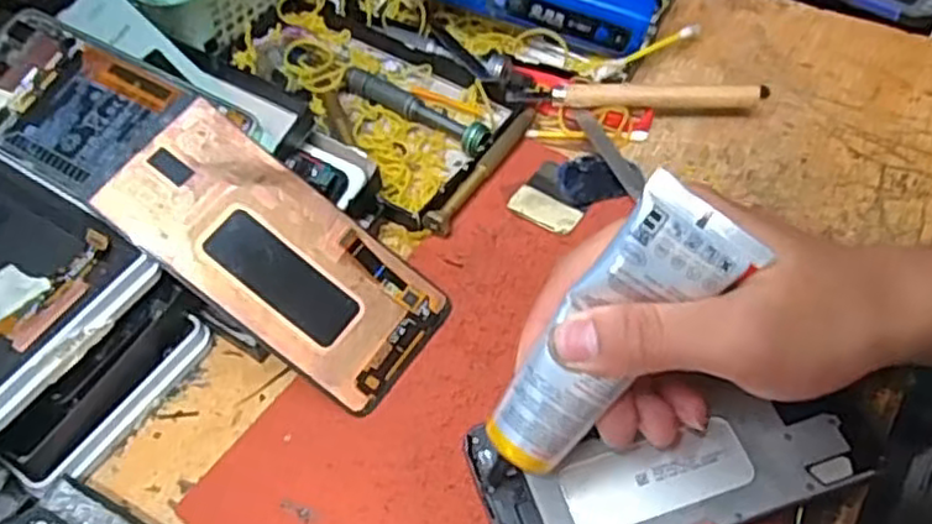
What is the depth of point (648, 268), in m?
0.267
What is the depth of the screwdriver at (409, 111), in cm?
42.9
